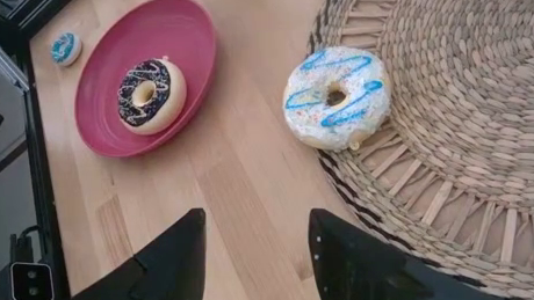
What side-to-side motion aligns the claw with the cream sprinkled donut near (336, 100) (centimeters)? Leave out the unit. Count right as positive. 7.3
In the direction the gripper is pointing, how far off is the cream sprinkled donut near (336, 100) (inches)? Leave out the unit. 7.8
